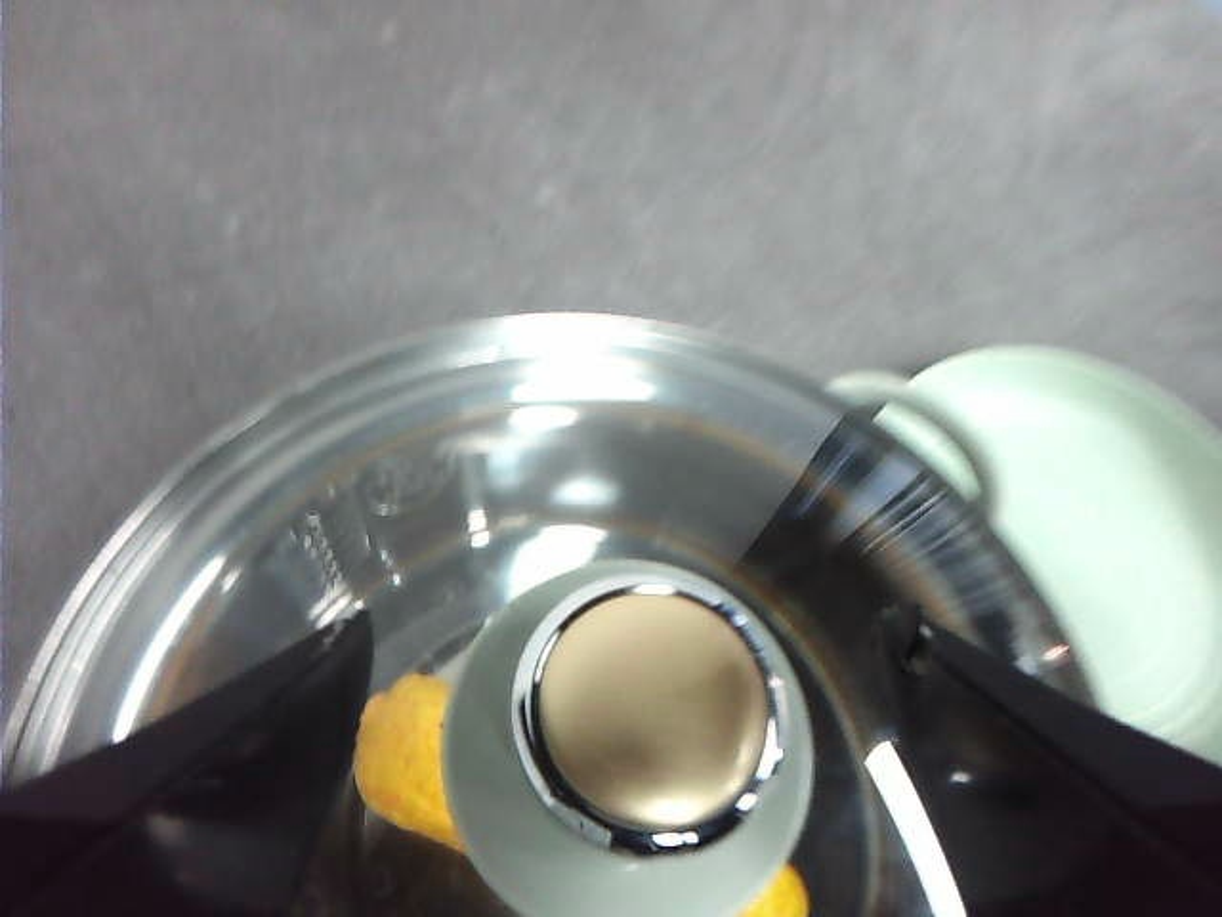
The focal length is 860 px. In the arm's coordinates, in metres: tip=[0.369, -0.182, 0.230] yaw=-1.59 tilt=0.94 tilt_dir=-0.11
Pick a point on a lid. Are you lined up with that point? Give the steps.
Lid: pixel (455, 472)
Spot straight below the gripper: (611, 680)
Offset right in the picture: about -0.040 m
Offset up in the picture: about 0.086 m
Picture right, in the arm's axes = (cos(yaw), sin(yaw)) = (cos(-1.59), sin(-1.59)) = (-0.019, -1.000)
Picture up, in the arm's axes = (-sin(yaw), cos(yaw)) = (1.000, -0.019)
Move = offset right * picture right + offset up * picture up = -0.040 * (-0.019, -1.000) + 0.086 * (1.000, -0.019) = (0.087, 0.038) m
Goal = tip + move = (0.369, -0.182) + (0.087, 0.038) = (0.456, -0.144) m
Distance to move = sqrt(0.087^2 + 0.038^2) = 0.095 m
Lined up (within 0.02 m)? 0.095 >= 0.02, so no
